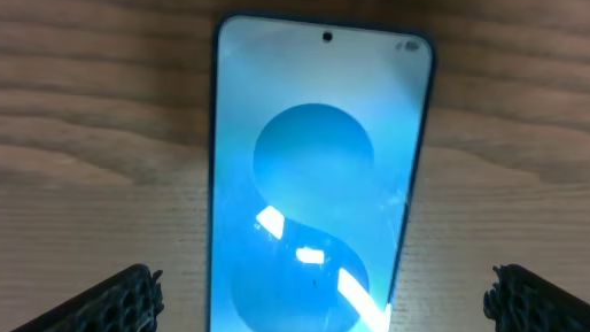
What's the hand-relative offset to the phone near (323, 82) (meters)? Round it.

0.00 metres right, 0.04 metres up, 0.05 metres forward

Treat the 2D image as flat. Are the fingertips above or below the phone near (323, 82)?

below

